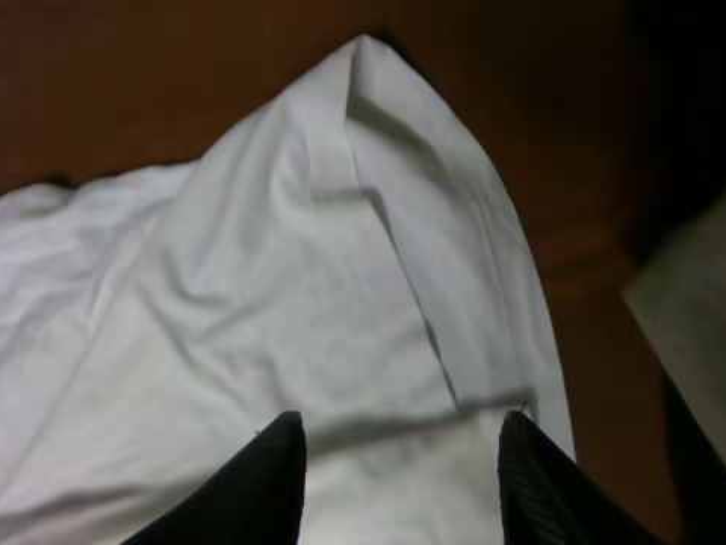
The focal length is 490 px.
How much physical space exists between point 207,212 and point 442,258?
138 millimetres

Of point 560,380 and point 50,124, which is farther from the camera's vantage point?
point 50,124

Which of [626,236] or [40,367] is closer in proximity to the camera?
[626,236]

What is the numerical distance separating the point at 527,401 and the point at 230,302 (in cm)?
17.7

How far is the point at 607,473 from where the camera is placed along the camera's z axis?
0.845ft

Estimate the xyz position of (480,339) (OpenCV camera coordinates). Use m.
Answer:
(0.065, 0.037, 0.267)

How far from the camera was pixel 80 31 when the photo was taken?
0.30 metres

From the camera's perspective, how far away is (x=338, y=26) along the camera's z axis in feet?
0.90

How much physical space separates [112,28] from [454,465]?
32.2 centimetres

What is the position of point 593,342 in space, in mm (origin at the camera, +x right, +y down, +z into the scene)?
(125, 38, 256)

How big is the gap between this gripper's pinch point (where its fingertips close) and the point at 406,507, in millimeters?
207

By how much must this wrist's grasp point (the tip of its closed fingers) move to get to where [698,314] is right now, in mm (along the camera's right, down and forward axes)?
(125, -18, 89)

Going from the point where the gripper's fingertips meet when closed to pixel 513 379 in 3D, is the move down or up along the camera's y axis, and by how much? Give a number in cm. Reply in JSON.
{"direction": "down", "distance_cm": 2.4}

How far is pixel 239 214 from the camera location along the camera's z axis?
0.29 m

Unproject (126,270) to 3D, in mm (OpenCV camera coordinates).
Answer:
(-140, -1, 303)

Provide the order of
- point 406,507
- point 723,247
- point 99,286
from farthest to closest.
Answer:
point 99,286 → point 406,507 → point 723,247

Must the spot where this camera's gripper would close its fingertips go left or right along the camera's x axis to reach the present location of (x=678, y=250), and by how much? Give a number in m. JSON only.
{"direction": "right", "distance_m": 0.121}

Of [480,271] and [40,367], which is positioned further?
[40,367]

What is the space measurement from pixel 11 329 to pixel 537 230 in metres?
0.32

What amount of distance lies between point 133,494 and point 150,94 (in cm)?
24.0

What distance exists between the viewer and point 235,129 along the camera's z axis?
0.945ft

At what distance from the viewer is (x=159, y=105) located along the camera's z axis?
0.974 ft

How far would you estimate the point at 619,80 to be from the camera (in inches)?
9.77

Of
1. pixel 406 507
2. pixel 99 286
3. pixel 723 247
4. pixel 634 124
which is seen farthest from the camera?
pixel 99 286

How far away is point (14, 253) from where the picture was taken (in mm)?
316

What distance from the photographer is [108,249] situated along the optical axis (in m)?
0.30

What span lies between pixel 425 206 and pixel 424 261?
1.18 inches
